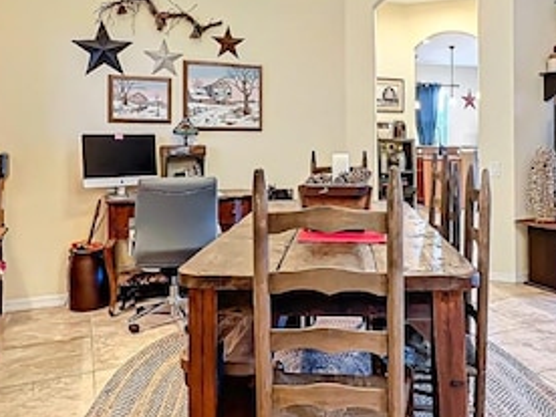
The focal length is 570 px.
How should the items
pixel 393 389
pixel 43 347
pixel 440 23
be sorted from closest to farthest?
pixel 393 389, pixel 43 347, pixel 440 23

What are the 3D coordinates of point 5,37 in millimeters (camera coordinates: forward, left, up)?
(4148, 1944, 1253)

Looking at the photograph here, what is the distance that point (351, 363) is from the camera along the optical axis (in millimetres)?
3062

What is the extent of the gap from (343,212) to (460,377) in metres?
0.65

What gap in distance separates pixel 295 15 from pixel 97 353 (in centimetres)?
310

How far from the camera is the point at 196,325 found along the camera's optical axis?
1.75 m

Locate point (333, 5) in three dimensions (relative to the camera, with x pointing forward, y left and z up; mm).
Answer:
(4951, -515, 1865)

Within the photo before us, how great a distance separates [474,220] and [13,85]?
11.2 feet

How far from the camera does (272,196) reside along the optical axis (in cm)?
459

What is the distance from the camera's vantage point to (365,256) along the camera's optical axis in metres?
2.00

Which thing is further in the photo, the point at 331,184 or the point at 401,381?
the point at 331,184

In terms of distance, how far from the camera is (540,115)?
4697mm

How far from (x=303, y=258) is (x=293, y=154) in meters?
3.11

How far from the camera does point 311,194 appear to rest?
9.84ft

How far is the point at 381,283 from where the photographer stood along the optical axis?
1449 millimetres

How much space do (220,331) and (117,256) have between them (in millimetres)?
2783

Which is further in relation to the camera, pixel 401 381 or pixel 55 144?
pixel 55 144

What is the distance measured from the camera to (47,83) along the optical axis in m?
4.27

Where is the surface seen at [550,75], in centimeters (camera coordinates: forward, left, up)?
(458, -236, 115)

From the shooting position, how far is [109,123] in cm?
446

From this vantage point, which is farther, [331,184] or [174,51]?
[174,51]

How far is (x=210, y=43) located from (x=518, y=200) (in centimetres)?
294

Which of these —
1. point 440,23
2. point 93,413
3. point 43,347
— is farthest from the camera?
point 440,23
